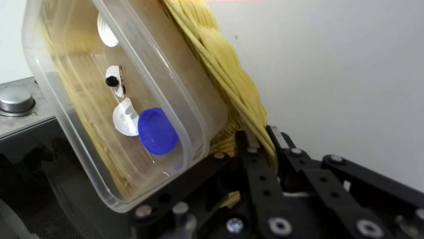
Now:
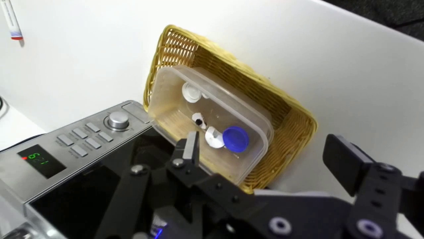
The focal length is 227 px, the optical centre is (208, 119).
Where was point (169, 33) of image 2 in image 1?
out of view
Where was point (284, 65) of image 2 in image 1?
[258, 13]
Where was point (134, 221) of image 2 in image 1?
on the gripper
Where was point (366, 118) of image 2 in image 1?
[393, 112]
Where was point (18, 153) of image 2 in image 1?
out of view
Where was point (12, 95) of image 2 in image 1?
out of view
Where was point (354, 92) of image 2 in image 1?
[377, 64]
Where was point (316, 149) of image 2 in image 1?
hidden
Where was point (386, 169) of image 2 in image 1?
on the gripper
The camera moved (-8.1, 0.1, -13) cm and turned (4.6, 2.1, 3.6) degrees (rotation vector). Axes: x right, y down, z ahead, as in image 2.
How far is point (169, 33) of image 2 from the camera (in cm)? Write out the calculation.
Match in image 1: out of view, so can't triangulate
Depth ≈ 32.4 cm
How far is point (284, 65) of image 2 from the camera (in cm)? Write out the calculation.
Match in image 1: (258, 13)
Lens distortion: small
With the camera's turn undone = (258, 13) rotated by (-4.6, -2.1, -3.6) degrees = (242, 33)
Shift in x = 242 − 284 = -42 px
Pixels from centre = 242 − 208 = 34 px
Depth = (focal length × move right − pixels from centre × move ahead) ÷ shift = (227 × (-8.1) − 34 × (-13)) ÷ (-42) = (-1838.7 − (-442)) ÷ (-42) = -1396.7 ÷ (-42) = 33.3 cm
